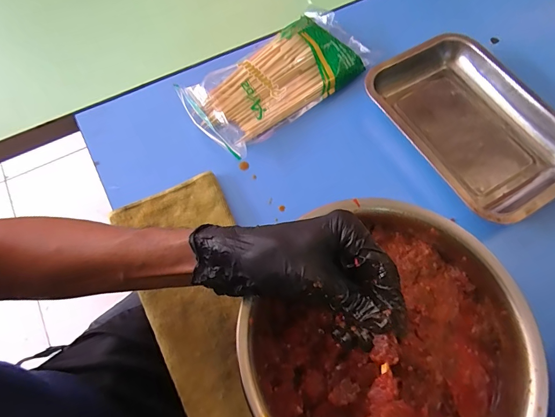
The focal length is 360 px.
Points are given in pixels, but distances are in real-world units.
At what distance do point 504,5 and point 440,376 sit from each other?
63.0 centimetres

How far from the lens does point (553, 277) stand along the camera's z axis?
1.395 feet

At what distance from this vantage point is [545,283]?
0.424 metres

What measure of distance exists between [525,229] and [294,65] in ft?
1.188

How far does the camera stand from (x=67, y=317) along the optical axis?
110.6cm

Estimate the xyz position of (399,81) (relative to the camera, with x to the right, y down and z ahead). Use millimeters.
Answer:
(170, -180, 511)

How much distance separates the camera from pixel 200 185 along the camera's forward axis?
442 mm

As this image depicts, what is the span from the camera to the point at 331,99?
0.501 m

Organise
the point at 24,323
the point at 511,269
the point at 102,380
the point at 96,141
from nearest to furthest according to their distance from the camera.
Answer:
1. the point at 511,269
2. the point at 102,380
3. the point at 96,141
4. the point at 24,323

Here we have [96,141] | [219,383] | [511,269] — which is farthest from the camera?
[96,141]

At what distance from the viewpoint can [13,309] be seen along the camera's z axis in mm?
1059

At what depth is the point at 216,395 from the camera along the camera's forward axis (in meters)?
0.356

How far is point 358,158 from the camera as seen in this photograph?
54.0 centimetres

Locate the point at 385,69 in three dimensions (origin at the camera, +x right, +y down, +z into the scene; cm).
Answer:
(14.8, -19.2, 49.9)

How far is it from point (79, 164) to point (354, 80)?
124.7cm

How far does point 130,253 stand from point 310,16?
1.518 feet

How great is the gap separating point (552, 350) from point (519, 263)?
0.094 metres

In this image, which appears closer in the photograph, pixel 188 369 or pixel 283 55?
pixel 188 369

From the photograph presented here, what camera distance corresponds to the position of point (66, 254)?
29.6 cm

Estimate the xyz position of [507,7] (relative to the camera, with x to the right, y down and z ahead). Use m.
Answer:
(0.393, -0.346, 0.623)

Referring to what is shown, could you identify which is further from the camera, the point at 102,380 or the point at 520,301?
the point at 102,380

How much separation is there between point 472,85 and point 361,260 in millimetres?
405
